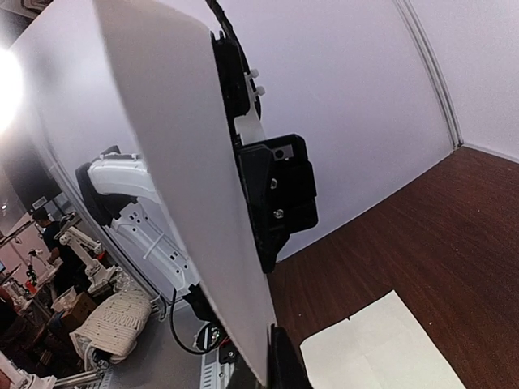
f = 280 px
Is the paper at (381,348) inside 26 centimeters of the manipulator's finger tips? no
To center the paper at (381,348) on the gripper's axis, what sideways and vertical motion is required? right by 17.2 centimeters, down by 25.9 centimeters
